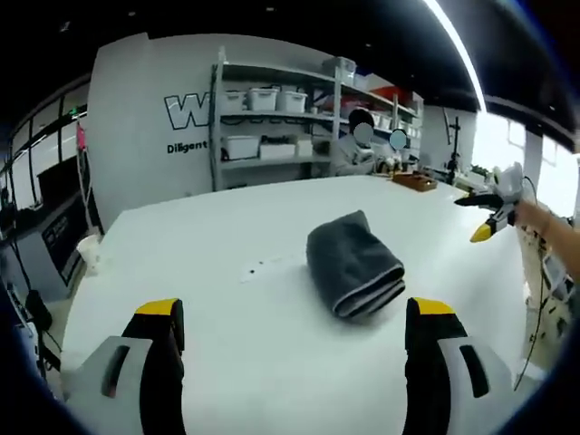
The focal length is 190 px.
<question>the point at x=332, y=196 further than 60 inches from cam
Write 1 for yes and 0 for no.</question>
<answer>0</answer>
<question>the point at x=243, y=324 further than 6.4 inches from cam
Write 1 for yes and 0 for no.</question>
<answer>1</answer>
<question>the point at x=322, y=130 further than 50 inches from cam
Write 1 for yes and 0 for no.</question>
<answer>1</answer>
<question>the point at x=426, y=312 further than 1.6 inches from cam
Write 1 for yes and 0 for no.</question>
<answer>1</answer>
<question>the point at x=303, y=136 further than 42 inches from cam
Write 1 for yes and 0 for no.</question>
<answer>1</answer>
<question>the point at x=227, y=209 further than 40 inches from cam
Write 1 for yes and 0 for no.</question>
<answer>0</answer>
